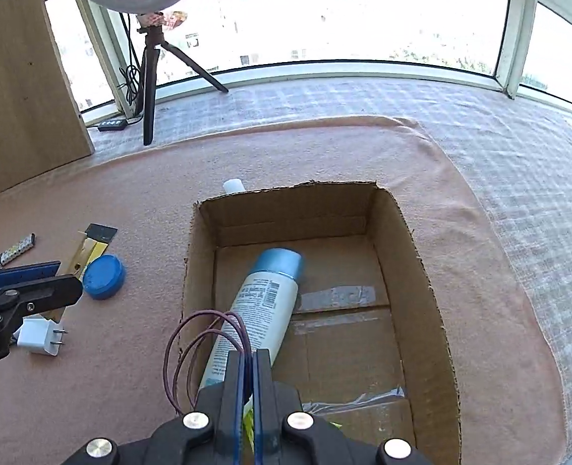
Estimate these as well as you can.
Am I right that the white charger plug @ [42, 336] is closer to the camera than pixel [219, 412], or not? no
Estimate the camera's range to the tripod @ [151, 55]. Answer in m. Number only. 0.392
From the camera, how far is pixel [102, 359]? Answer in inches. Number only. 9.1
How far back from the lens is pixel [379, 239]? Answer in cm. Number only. 27.7
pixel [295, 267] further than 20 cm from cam yes
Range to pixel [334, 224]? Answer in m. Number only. 0.290
